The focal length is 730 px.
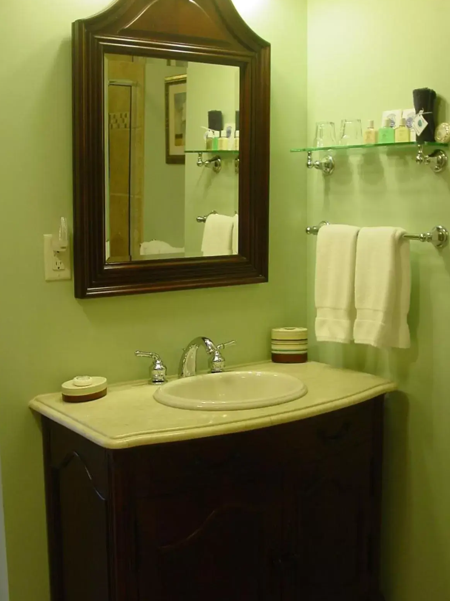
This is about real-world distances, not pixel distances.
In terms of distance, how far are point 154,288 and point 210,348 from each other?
24 centimetres

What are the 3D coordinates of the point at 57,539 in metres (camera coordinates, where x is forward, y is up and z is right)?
(1.96, -0.64, -0.45)

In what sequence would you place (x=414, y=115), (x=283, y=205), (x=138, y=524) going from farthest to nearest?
(x=283, y=205) → (x=414, y=115) → (x=138, y=524)

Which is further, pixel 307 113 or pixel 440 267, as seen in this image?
pixel 307 113

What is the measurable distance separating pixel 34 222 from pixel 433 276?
1098 millimetres

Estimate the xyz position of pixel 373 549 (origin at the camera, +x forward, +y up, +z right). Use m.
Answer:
(2.15, -0.73, 0.43)

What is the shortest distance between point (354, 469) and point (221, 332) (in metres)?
0.58

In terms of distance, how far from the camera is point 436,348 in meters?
2.05

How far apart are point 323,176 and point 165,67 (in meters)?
0.64

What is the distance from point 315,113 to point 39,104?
0.94 meters

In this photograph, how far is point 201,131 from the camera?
2.17 meters

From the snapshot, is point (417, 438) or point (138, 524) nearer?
point (138, 524)

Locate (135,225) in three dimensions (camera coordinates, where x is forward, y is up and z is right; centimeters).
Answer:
(205, 21, -25)

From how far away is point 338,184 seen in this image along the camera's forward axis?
7.64 feet

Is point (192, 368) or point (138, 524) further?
point (192, 368)

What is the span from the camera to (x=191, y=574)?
1.74 metres

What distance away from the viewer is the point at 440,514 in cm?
207

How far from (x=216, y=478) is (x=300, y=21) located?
1.49 metres

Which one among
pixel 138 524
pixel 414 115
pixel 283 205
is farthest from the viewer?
pixel 283 205

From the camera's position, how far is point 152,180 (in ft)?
6.82

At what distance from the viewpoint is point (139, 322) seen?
2.11 meters

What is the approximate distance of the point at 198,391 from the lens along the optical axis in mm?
2096

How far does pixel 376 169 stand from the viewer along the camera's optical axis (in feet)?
7.19
